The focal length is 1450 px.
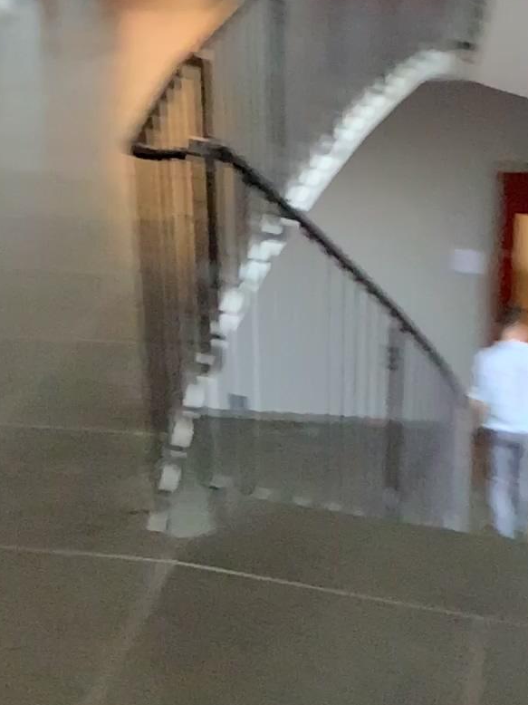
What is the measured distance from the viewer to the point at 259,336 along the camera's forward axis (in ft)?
15.3

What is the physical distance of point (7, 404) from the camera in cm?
410

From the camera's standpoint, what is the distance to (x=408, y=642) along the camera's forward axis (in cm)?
293

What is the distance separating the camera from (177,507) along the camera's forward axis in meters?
3.52

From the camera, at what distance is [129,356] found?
14.4 feet

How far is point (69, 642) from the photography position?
294cm

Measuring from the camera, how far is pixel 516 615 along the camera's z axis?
9.91 ft

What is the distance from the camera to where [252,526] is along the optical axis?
338 centimetres
